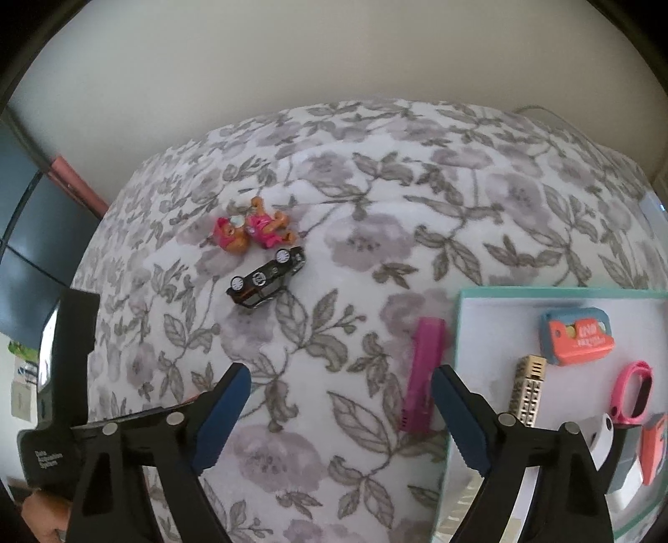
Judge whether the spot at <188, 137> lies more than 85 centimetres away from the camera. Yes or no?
no
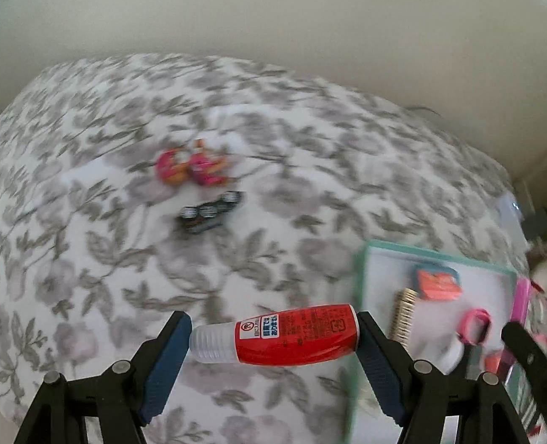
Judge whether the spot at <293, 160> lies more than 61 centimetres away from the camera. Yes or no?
no
